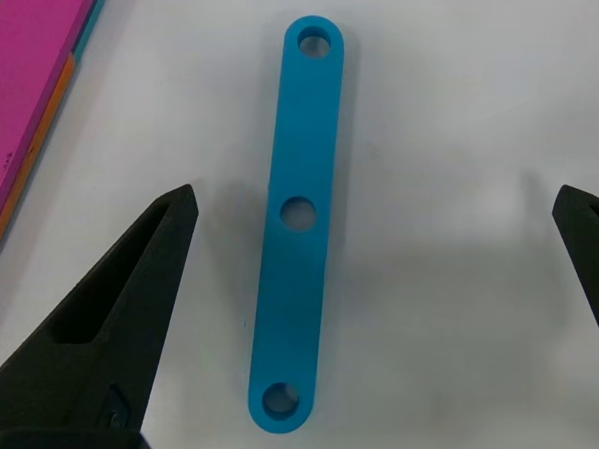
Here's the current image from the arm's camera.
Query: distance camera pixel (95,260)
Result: Pixel (95,260) sits about 13.9 centimetres away.
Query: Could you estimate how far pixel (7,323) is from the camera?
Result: It's roughly 13.6 centimetres from the lens.
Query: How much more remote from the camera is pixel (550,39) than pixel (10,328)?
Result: Close to 2.1 centimetres.
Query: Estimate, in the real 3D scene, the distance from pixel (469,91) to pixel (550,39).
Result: Just about 3.8 centimetres.
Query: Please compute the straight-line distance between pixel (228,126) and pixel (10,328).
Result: About 8.3 centimetres, straight-line.
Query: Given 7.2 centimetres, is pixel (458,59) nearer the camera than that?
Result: No
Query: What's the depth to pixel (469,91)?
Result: It's about 15.2 centimetres away.
